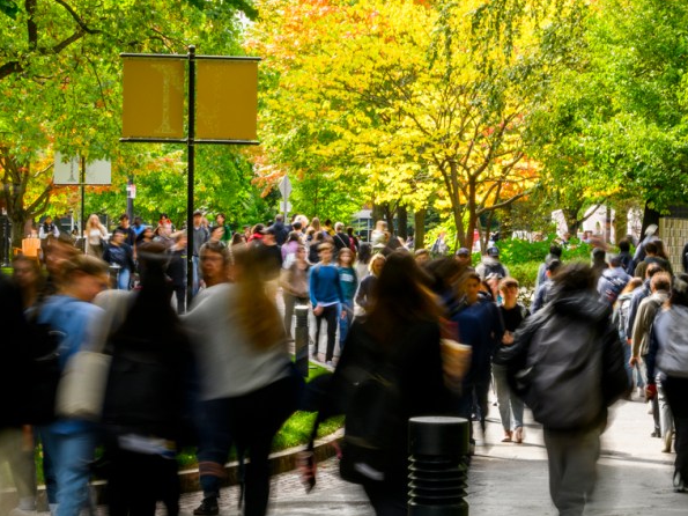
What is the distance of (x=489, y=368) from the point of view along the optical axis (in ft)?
52.3

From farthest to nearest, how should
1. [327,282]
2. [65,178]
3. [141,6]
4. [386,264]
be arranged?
[65,178] > [141,6] > [327,282] > [386,264]

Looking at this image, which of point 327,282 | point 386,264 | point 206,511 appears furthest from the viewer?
point 327,282

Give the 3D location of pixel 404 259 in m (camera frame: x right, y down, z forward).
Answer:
(0.27, 0.01, 6.99)

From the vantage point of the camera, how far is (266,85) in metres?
30.9

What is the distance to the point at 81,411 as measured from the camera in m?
8.51

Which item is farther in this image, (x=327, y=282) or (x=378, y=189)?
(x=378, y=189)

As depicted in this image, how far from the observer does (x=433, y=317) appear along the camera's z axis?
275 inches

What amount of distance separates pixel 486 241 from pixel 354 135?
4.64 metres

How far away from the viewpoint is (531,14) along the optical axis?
89.1 feet

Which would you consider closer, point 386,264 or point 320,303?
point 386,264

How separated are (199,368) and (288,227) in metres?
31.5

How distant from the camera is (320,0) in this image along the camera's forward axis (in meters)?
39.6

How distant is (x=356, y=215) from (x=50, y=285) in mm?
65463

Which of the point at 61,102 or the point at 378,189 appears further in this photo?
the point at 378,189

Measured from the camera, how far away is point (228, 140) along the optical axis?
14.9 metres

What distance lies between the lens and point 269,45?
4006 centimetres

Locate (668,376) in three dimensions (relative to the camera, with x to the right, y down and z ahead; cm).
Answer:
(276, 101, 1290)

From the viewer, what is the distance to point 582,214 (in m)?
52.2

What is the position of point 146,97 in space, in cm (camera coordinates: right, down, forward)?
(-194, -157, 1509)

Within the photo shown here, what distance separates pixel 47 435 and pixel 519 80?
76.7ft

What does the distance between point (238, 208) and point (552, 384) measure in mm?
66955

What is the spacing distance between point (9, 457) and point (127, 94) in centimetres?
947
